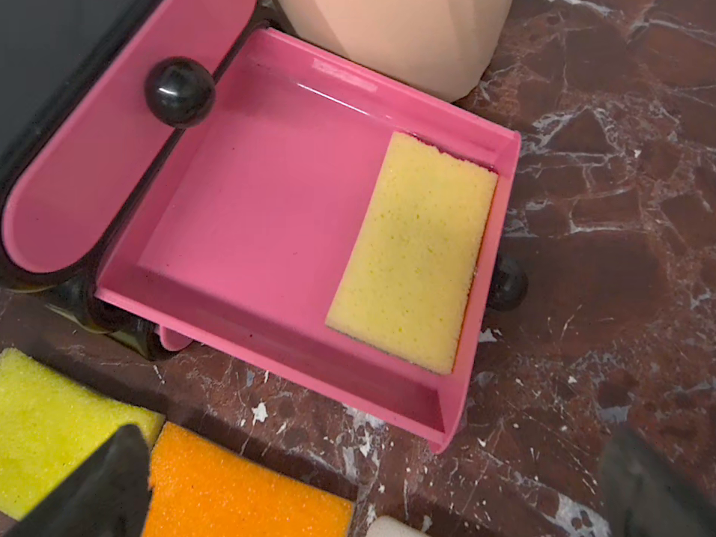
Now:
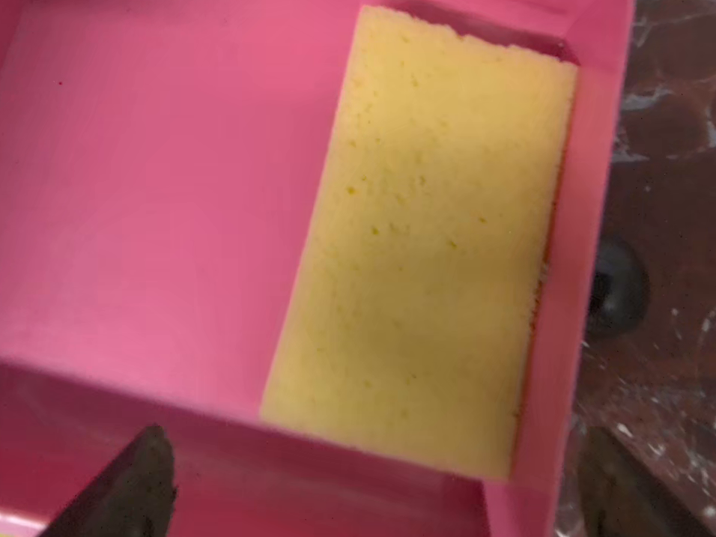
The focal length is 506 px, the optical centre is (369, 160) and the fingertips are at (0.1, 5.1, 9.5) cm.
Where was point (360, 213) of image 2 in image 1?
[385, 227]
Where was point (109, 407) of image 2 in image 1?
[239, 315]
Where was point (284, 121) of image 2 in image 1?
[347, 183]
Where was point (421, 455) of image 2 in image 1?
[407, 351]
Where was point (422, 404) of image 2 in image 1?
[409, 326]
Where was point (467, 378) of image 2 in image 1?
[433, 317]
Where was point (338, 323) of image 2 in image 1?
[370, 279]
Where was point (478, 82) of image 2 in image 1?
[447, 174]
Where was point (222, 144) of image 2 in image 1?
[314, 190]
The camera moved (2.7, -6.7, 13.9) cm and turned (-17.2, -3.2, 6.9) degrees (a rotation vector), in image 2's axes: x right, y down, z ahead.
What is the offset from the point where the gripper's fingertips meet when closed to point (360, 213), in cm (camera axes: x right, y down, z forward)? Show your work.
Match in image 1: (385, 227)
Lens distortion: small
Without the rotation = (385, 227) rotated by (17.2, 3.2, -6.9) degrees = (412, 70)
Shift in y = 70 - 213 = -143 px
Pixels from centre = 70 - 160 = -90 px
Depth = (focal length × move down - pixels from centre × move ahead) / shift = (506 × (-6.7) - (-90) × 13.9) / (-143) = (-3390.2 - (-1251)) / (-143) = -2139.2 / (-143) = 15.0 cm
Right of the camera ≈ -0.3 cm
Down from the camera ≈ 1.4 cm
Offset = (right, down, depth) - fingertips = (-0.3, 1.4, 15.0) - (0.1, 5.1, 9.5) = (-0.4, -3.7, 5.5) cm
Would the fingertips close on that exact spot? no
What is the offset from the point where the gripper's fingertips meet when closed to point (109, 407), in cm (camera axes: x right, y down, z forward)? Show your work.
Match in image 1: (239, 315)
Lens distortion: small
Without the rotation = (239, 315) rotated by (17.2, 3.2, -6.9) degrees = (284, 170)
Shift in y = 170 - 407 = -237 px
Pixels from centre = 170 - 160 = 10 px
Depth = (focal length × move down - pixels from centre × move ahead) / shift = (506 × (-6.7) - 10 × 13.9) / (-237) = (-3390.2 - 139) / (-237) = -3529.2 / (-237) = 14.9 cm
Right of the camera ≈ -7.7 cm
Down from the camera ≈ 6.8 cm
Offset = (right, down, depth) - fingertips = (-7.7, 6.8, 14.9) - (0.1, 5.1, 9.5) = (-7.8, 1.7, 5.4) cm
Would the fingertips close on that exact spot? no
